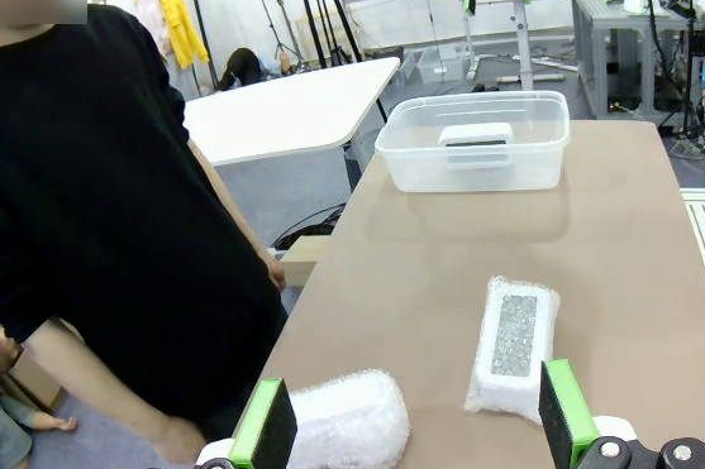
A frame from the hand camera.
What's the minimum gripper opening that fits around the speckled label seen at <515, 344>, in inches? 1.5 inches.
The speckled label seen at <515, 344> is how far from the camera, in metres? 0.480 metres.
